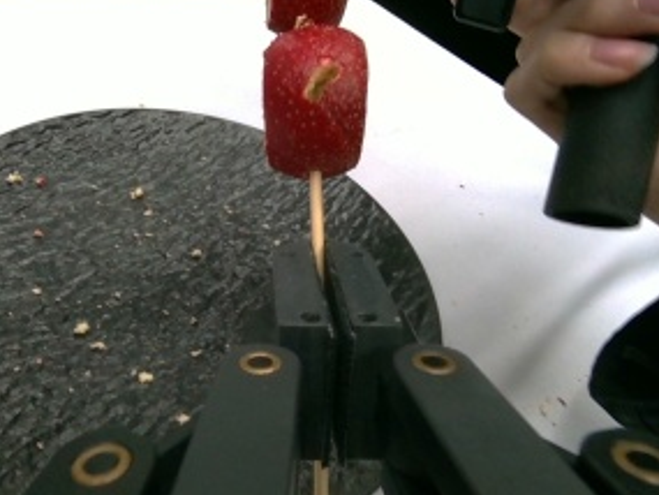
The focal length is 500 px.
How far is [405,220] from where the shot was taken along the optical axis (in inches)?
11.65

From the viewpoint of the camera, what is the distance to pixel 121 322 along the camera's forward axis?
0.18 metres

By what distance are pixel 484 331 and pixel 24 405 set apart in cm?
20.0

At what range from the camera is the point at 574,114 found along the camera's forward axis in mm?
158

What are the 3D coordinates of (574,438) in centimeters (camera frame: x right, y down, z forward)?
(10.2, 8.0, 22.3)

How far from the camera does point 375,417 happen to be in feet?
0.26

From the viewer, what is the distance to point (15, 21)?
0.31 m

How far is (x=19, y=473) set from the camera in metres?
0.12

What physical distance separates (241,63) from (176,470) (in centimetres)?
34.9

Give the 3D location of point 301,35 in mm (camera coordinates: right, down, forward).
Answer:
(-6, -40, 96)

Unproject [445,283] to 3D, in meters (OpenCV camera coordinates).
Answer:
(0.058, 0.019, 0.267)

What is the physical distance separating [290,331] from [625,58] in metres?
0.13

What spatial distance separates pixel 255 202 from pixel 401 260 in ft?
0.24

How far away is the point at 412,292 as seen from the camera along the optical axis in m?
0.22

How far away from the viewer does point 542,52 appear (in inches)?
6.41

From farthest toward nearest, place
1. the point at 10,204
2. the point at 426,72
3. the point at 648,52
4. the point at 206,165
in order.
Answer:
1. the point at 426,72
2. the point at 206,165
3. the point at 10,204
4. the point at 648,52

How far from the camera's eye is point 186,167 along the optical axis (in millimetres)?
243

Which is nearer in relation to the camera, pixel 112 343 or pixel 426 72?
pixel 112 343

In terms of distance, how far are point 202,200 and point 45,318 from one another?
0.307 ft

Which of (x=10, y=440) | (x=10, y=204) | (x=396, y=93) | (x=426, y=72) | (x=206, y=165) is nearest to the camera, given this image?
(x=10, y=440)

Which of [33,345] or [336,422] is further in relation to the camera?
[33,345]
